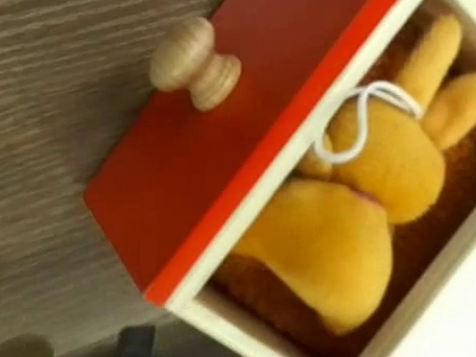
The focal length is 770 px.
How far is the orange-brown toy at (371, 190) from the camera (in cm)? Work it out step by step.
Actual size ≈ 8.2 cm
Edge pixels: (293, 293), (459, 75)
Size in pixels = √((459 - 293)² + (293 - 75)²) = 274 px
Depth = focal length × actual size / size in pixels = 770 × 8.2 / 274 = 23.0 cm
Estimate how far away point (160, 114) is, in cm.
26.5
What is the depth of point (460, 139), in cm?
24.3
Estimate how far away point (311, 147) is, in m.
0.21
